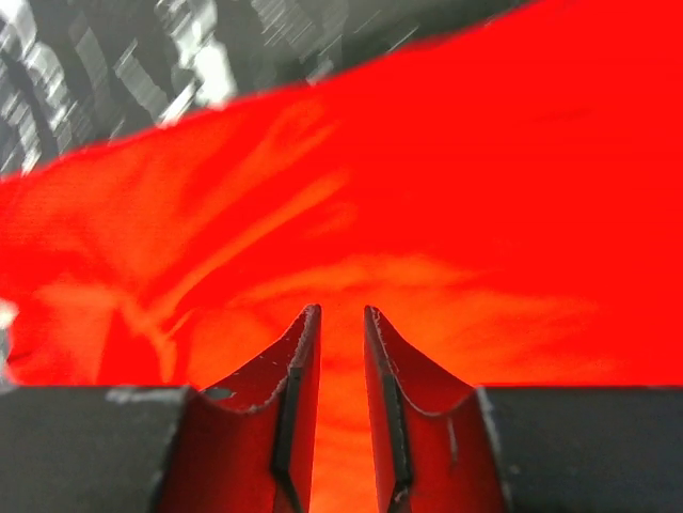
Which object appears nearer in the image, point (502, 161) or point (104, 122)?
point (502, 161)

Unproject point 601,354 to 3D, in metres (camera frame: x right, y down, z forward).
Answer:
(0.108, 0.039, 0.176)

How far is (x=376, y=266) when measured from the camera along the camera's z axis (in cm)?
20.7

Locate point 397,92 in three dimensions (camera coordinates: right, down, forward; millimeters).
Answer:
(21, -70, 173)

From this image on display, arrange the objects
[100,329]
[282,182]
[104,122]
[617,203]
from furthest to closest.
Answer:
[100,329] > [104,122] > [282,182] > [617,203]

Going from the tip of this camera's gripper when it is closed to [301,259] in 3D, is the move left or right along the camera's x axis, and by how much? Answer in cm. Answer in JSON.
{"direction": "left", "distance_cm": 2.2}

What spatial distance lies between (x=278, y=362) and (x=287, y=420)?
1.3 centimetres

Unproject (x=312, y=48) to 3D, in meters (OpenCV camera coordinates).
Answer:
(-0.015, -0.096, 0.188)

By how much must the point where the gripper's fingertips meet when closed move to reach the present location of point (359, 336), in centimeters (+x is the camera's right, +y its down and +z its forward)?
(0.9, 2.1, 7.8)

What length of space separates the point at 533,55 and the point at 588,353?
4.83 inches

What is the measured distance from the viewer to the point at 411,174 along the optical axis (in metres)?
0.181

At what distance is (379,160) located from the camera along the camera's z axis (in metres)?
0.186

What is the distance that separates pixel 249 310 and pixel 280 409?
189 mm

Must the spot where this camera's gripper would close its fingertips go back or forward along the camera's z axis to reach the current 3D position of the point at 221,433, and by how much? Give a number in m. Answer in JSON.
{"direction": "back", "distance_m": 0.103}

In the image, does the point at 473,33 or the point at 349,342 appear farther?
the point at 349,342

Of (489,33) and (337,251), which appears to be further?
(337,251)

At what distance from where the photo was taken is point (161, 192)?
252 millimetres

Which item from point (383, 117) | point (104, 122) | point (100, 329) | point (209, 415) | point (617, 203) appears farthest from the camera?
point (100, 329)

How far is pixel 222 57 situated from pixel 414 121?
0.352ft

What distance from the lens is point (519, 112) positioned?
6.10 inches

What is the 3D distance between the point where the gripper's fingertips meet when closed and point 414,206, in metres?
0.066

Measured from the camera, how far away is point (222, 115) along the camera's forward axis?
21.8 centimetres

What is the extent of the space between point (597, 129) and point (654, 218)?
0.038 metres

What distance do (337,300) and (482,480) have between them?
0.594ft

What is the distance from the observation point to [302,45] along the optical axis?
0.620ft

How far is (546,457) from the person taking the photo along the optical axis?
0.101 ft

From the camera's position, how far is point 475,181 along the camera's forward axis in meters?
0.171
